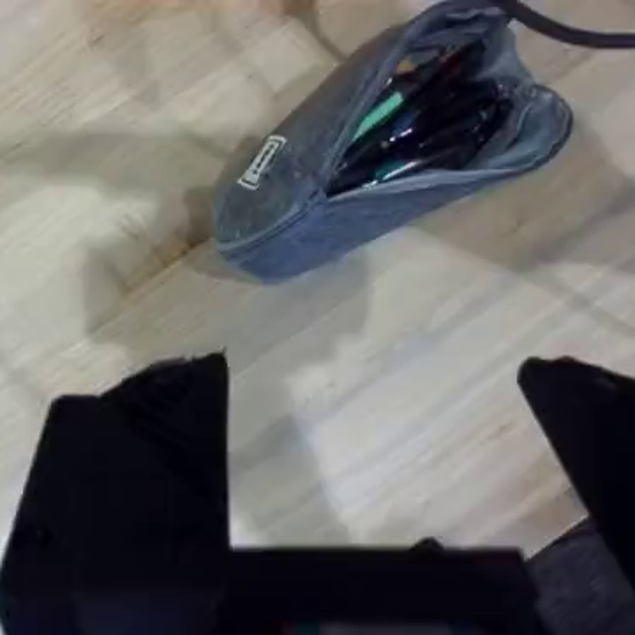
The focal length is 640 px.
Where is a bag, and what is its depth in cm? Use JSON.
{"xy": [378, 186], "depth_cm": 36.4}
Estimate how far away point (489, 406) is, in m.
0.494
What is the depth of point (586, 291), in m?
0.493
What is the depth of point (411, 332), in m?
0.476
